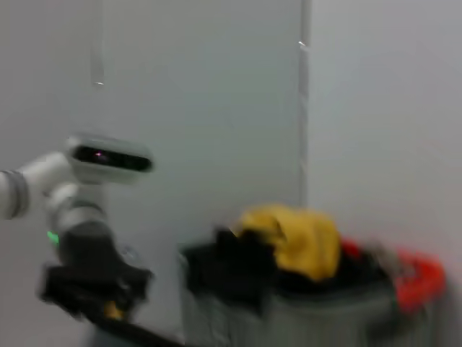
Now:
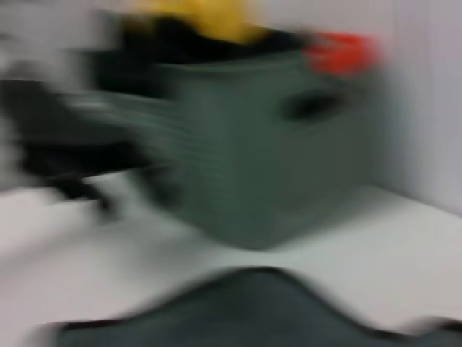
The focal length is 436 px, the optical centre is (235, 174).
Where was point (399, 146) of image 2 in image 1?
out of view
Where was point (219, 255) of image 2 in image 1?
out of view
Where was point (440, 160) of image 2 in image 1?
out of view
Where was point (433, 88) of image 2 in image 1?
out of view
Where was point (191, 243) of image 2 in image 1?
out of view
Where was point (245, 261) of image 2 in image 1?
out of view
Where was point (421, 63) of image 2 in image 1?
out of view
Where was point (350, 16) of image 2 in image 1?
[436, 221]
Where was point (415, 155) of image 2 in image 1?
out of view
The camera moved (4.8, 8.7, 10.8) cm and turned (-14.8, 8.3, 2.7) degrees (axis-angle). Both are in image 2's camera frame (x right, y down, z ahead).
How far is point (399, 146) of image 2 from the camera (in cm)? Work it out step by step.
In image 1: out of view, so can't triangulate
Estimated depth: about 56.9 cm
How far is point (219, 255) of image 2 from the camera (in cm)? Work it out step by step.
In image 1: out of view, so can't triangulate
Estimated depth: about 49.5 cm
